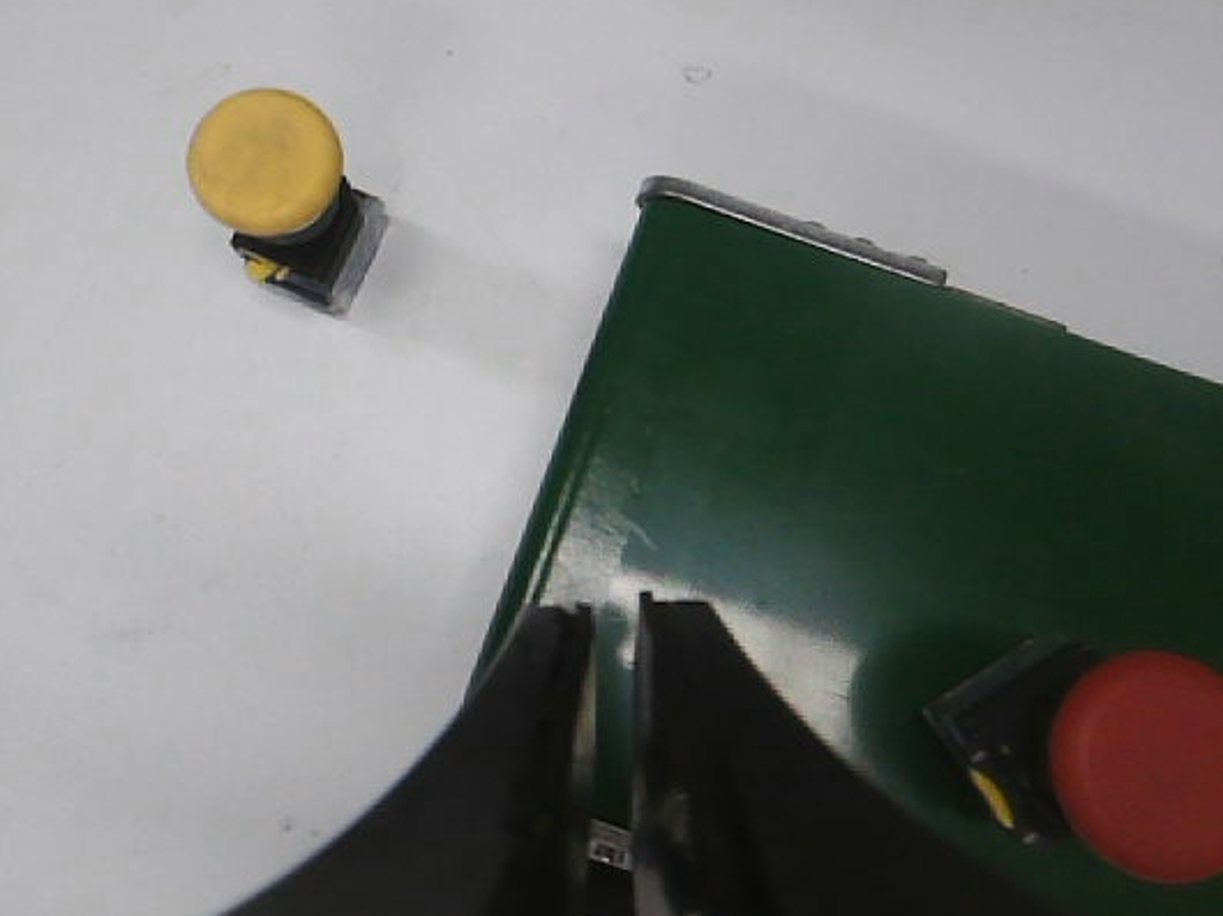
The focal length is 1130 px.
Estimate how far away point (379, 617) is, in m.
0.338
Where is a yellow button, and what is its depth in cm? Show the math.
Position in the image: (264, 151)
Endpoints: (213, 109), (319, 215)
Size in the image = sqrt((319 - 213)**2 + (215 - 109)**2) = 150 px
True size ~ 3.8 cm
Distance from the camera = focal length * true size / size in the image = 1130 * 3.8 / 150 = 28.6 cm
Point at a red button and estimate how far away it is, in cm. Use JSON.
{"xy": [1159, 746], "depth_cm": 20.7}
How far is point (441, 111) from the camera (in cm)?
36.8
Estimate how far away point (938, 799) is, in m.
0.265
